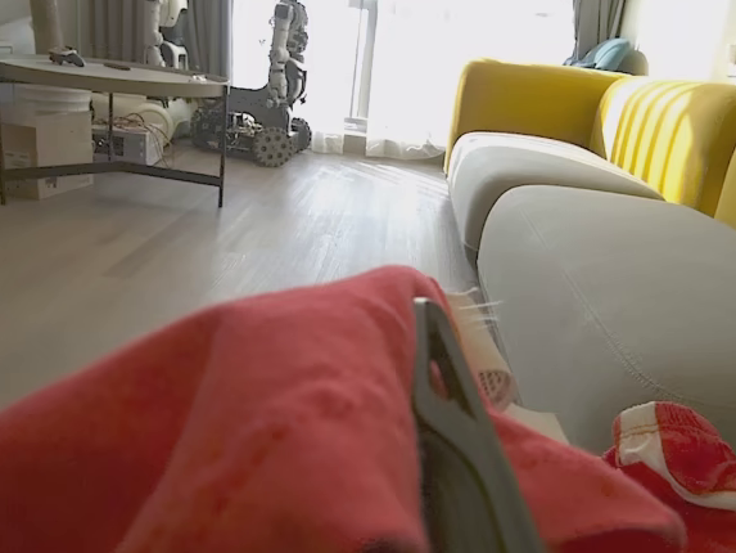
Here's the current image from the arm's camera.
The 3D distance between the spot at x=262, y=224 and the round table at x=108, y=77 comes to 0.72 m.
In this image, the depth of the spot at x=385, y=36 is roughly 4.01 m.
Relative to the camera, the round table at x=108, y=77 sits at a depth of 2.18 m.
Depth comparison of the spot at x=70, y=228 and the spot at x=317, y=40: the farther is the spot at x=317, y=40.
From where the picture was taken, the spot at x=26, y=232 is about 2.08 m away.
Straight-line distance, the spot at x=692, y=8 to the spot at x=317, y=40: 2.20 m.
Measured from the camera, the spot at x=262, y=224 is 2.40 m away.
Seen from the camera, the spot at x=692, y=8 lies at a depth of 2.84 m.
